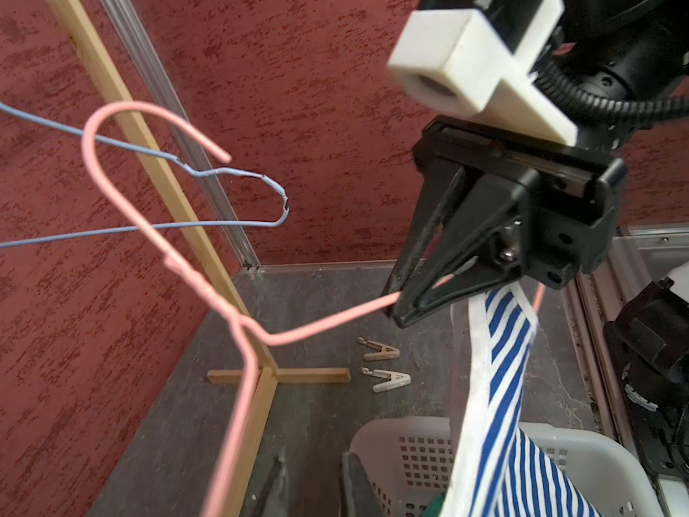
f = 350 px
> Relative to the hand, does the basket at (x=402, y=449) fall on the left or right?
right
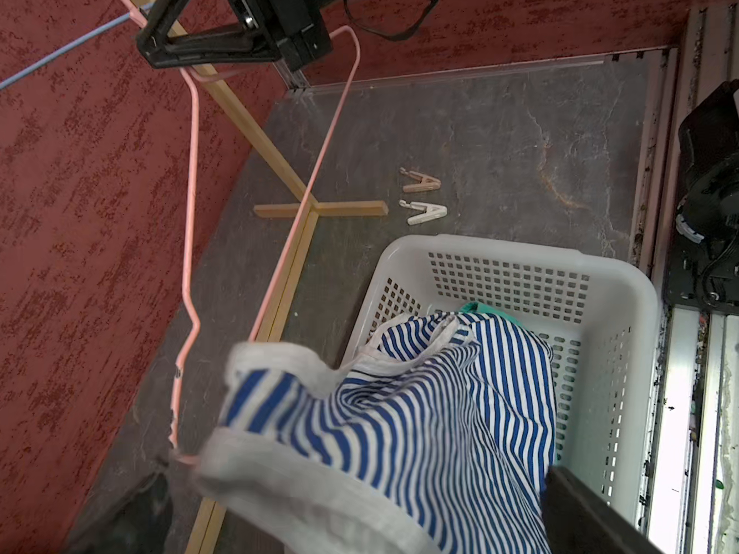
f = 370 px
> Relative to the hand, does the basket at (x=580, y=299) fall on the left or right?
right
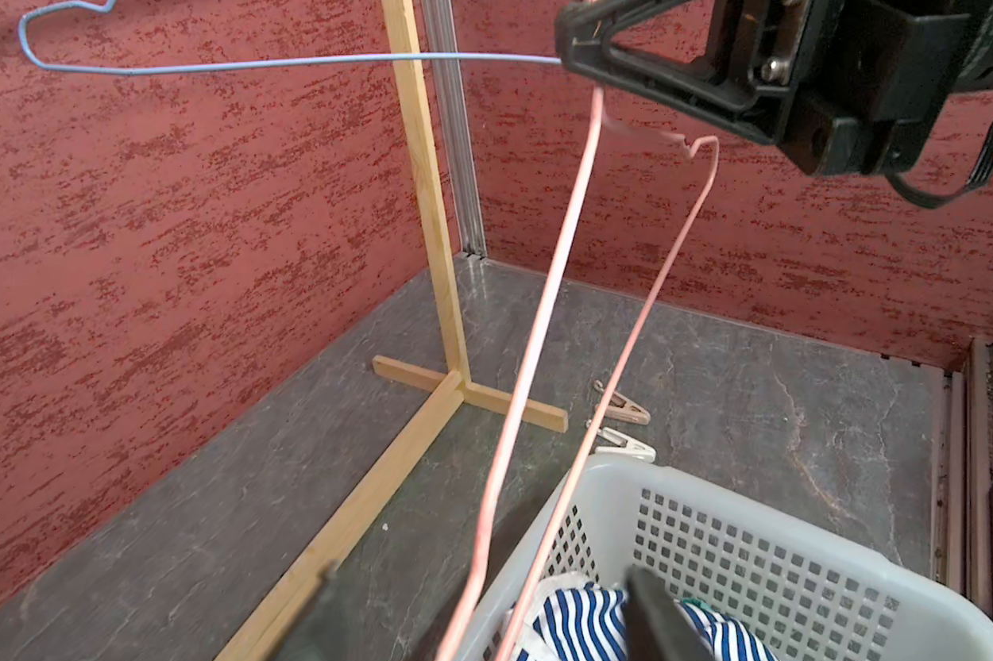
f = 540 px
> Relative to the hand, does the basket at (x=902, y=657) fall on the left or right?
right
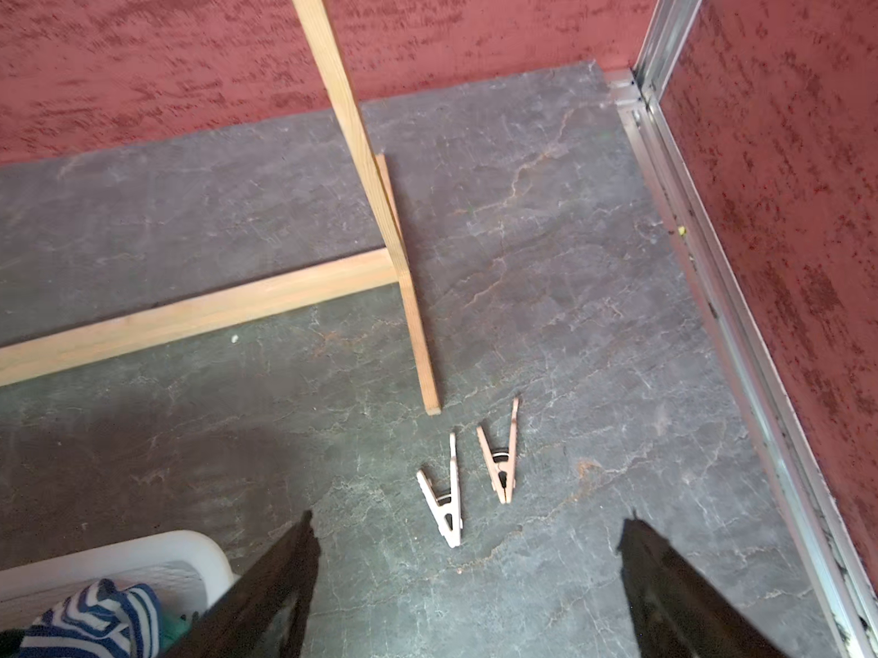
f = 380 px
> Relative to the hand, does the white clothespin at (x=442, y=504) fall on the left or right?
left
